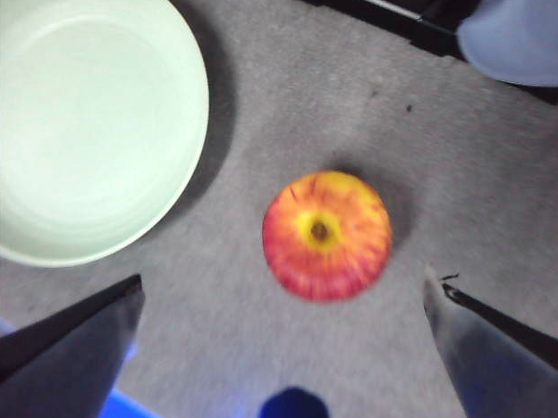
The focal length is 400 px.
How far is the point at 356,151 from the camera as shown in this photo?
0.871 feet

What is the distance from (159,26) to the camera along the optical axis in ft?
0.902

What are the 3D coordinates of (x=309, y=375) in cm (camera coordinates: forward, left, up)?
(26.0, -2.0, -10.8)

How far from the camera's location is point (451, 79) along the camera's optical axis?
26.0 centimetres

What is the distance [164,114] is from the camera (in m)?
0.278

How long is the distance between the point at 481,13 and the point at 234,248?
210 millimetres

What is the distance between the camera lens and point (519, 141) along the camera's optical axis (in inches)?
9.89

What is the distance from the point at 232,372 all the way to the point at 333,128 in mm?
175

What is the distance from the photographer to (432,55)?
0.863ft

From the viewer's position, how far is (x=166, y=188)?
0.870ft

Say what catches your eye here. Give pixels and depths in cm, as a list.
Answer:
- apple (327,233): 20.4 cm

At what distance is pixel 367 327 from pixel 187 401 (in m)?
0.129

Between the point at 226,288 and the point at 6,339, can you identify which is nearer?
the point at 6,339

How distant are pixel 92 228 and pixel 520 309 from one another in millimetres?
280

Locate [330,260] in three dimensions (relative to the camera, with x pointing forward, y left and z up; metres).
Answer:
(0.201, -0.026, -0.026)

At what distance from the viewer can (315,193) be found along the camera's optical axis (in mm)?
207

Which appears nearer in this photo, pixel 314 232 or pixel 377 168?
pixel 314 232

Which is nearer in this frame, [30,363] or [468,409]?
[30,363]
